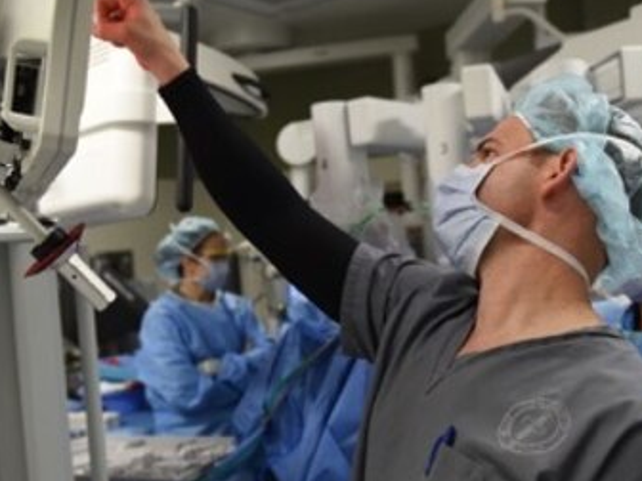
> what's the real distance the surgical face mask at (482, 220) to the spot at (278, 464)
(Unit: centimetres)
130.8 centimetres
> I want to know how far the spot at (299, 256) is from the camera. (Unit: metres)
1.690 metres
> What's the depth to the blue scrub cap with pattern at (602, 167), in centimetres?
149.0 centimetres
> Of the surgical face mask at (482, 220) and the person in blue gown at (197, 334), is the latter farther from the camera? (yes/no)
Yes
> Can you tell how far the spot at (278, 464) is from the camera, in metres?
2.682 metres
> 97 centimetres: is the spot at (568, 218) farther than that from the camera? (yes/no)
Yes
